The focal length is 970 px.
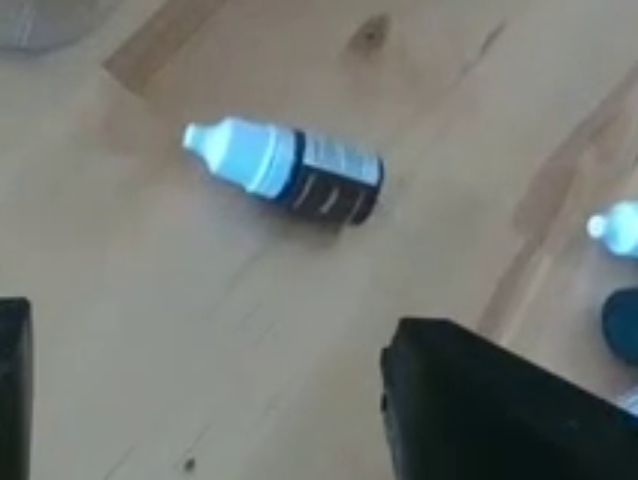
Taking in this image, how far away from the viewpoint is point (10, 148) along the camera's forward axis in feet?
0.732

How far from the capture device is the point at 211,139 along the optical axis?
0.235m

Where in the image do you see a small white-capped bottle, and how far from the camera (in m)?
(289,169), 0.236 m

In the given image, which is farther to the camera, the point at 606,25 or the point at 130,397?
the point at 606,25

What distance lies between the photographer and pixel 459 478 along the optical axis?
94mm

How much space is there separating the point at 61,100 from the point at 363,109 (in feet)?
0.278

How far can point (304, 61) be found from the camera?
27.0cm

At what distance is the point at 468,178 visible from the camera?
27.9 cm

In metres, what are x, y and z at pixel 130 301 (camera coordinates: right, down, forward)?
(-0.044, 0.014, 0.223)

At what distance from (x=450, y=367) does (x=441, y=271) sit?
0.170 metres

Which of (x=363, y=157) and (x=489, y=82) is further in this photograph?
(x=489, y=82)

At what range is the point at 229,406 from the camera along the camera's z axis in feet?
0.737

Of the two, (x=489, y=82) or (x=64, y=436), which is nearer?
(x=64, y=436)

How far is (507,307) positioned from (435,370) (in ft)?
0.574

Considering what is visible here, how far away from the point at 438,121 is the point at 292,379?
9.1 cm

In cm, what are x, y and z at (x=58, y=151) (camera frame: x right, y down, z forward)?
(-6.3, -2.1, 22.8)

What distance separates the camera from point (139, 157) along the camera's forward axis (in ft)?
0.778

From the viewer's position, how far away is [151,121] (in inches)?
9.55
